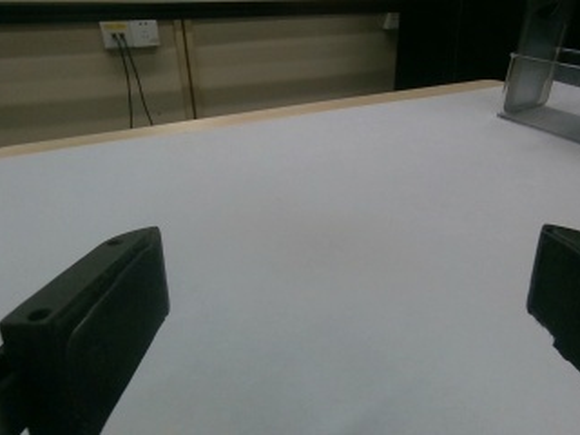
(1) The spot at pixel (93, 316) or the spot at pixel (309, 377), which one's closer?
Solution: spot at pixel (93, 316)
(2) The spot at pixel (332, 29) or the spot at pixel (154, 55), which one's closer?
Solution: spot at pixel (154, 55)
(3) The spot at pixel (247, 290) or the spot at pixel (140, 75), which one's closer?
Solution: spot at pixel (247, 290)
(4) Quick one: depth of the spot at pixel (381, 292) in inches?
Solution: 8.5
